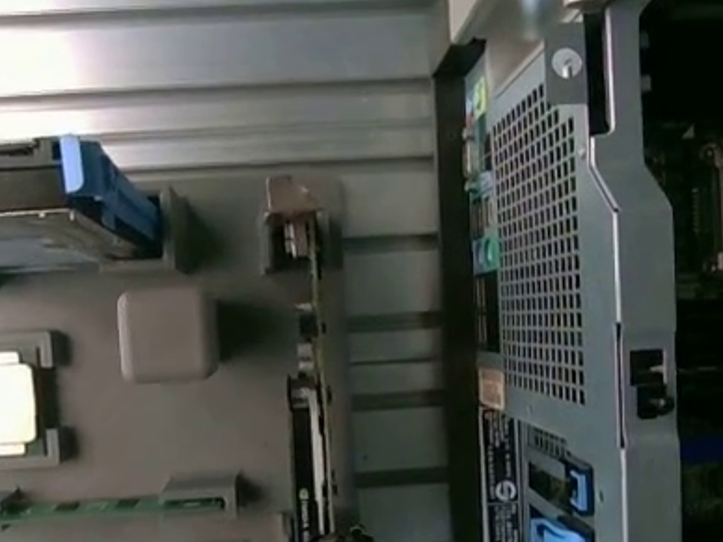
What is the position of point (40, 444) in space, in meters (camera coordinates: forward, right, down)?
(0.335, -0.154, 0.083)

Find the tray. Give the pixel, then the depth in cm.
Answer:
(125, 451), 35.1 cm

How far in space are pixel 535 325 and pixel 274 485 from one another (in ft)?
0.52

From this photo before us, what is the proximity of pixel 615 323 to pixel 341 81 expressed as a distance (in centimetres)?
21.9

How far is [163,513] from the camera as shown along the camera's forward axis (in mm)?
326

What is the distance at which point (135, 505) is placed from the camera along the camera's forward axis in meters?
0.34

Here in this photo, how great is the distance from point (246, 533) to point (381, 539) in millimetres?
69

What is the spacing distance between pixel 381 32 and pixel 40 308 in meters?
0.22

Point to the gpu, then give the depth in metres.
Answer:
(310, 406), 0.289 metres

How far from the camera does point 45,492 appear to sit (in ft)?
1.13

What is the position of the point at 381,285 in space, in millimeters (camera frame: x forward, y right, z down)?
(377, 10, 8)

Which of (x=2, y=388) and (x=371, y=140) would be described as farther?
(x=371, y=140)

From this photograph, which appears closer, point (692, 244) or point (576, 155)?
point (576, 155)

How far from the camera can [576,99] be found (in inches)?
9.08

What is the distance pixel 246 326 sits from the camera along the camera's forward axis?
1.194 feet

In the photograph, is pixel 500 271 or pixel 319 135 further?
pixel 319 135

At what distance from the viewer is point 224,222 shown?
367 mm

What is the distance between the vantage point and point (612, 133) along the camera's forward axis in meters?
0.23

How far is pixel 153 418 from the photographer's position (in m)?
0.35
